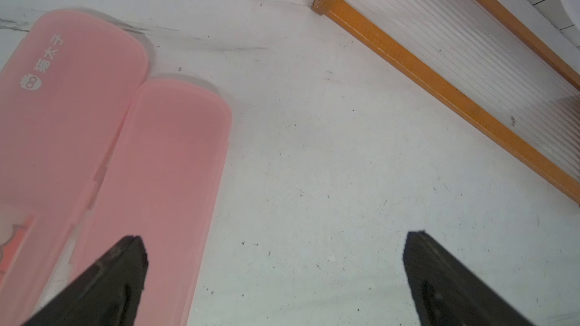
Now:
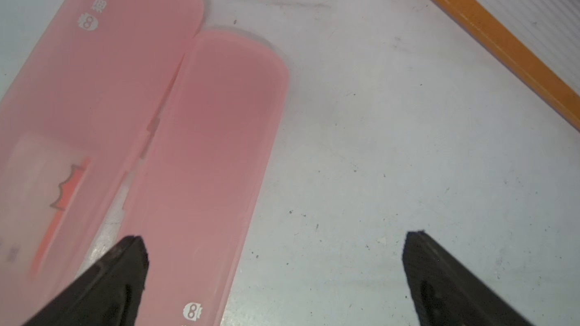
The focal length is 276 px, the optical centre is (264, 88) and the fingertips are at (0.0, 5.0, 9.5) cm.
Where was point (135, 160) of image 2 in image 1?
[82, 212]
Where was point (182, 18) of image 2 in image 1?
[127, 71]
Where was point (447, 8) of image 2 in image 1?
[367, 44]
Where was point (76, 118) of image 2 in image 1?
[18, 177]
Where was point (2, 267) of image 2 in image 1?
out of view
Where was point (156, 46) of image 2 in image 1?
[102, 99]
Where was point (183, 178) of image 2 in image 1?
[132, 223]
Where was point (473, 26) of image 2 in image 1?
[389, 57]
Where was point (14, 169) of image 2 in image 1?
out of view
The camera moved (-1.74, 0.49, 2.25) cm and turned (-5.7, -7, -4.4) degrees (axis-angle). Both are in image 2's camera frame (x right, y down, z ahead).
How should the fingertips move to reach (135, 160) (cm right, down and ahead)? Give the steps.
Same point in image 1: (82, 212)
Lens distortion: small
Corrected for the turn = (82, 212) rotated by (5.7, 7, 4.4) degrees = (125, 162)
Disparity in x = 125 − 135 = -10 px
Pixels from centre = 125 − 264 = -139 px
Depth = (focal length × move right − pixels from centre × move ahead) / disparity = (276 × (-1.74) − (-139) × 2.25) / (-10) = (-480.24 − (-312.75)) / (-10) = -167.49 / (-10) = 16.7 cm
Right of the camera ≈ -7.8 cm
Down from the camera ≈ 4.1 cm
From the fingertips = (right, down, depth) − fingertips = (-7.8, 4.1, 16.7) − (0.0, 5.0, 9.5) = (-7.8, -0.9, 7.2) cm
Is that point where the fingertips would close? no
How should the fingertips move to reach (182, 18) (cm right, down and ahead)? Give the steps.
Same point in image 1: (127, 71)
Lens distortion: small, but non-square pixels can throw off triangulation
Depth by eye ≈ 18.4 cm
Right of the camera ≈ -5.5 cm
Down from the camera ≈ -4.4 cm
From the fingertips = (right, down, depth) − fingertips = (-5.5, -4.4, 18.4) − (0.0, 5.0, 9.5) = (-5.5, -9.4, 8.9) cm
Is that point where the fingertips would close? no
